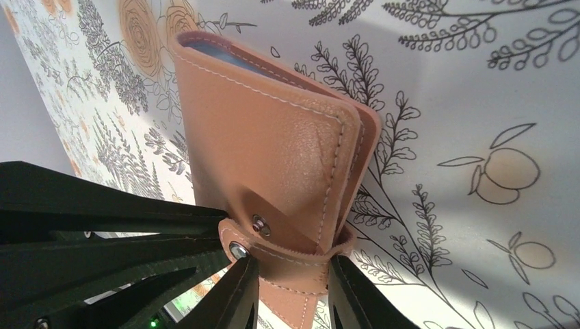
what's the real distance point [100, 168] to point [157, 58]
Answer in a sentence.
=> The segment joining point [100, 168] and point [157, 58] has a length of 24.8 centimeters.
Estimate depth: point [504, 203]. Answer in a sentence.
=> Along the camera's viewing axis, point [504, 203] is 6.3 centimeters out.
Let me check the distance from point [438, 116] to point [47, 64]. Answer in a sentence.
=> Measured point to point, point [438, 116] and point [47, 64] are 38.2 centimeters apart.
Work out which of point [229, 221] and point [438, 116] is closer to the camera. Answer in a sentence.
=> In the comparison between point [229, 221] and point [438, 116], the closer to the camera is point [438, 116].
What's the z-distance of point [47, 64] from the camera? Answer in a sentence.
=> The picture puts point [47, 64] at a depth of 30.1 centimeters.
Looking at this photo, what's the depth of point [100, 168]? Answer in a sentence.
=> Point [100, 168] lies at roughly 33.0 centimeters from the camera.
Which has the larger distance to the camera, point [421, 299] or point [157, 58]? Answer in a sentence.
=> Measured from the camera, the farther of point [421, 299] and point [157, 58] is point [157, 58].
